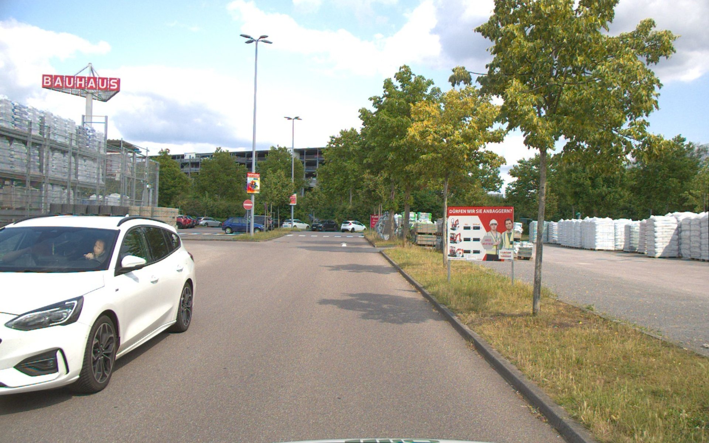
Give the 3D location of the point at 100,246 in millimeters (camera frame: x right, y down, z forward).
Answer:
(-3468, 370, 7966)

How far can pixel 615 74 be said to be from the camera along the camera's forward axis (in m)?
7.66

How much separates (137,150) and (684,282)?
26.0 meters

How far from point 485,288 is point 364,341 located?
4.15m

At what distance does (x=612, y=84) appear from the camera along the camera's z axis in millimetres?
7168

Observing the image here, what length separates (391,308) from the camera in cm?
1031

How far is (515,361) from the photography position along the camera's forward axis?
6203 mm

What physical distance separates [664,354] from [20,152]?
2011cm

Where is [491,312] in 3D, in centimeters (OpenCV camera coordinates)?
(199, 137, 905)

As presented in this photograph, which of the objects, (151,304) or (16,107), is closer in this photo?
(151,304)

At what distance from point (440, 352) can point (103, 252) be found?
4531mm

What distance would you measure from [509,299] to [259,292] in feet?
16.8

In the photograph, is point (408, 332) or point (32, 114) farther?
point (32, 114)

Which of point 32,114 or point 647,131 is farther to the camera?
point 32,114

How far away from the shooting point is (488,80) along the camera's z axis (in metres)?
8.31

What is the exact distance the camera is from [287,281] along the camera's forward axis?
14405 millimetres

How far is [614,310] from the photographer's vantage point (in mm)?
9792

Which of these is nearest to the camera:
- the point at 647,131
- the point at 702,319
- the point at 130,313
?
the point at 130,313

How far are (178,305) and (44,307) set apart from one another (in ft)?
8.52

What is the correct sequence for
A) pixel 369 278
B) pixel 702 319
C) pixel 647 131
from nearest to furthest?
pixel 647 131 → pixel 702 319 → pixel 369 278

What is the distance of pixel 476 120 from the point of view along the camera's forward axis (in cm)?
1560

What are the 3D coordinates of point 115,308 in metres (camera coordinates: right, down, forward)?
(-2.20, 0.77, 5.36)

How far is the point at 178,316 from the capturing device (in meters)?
7.54
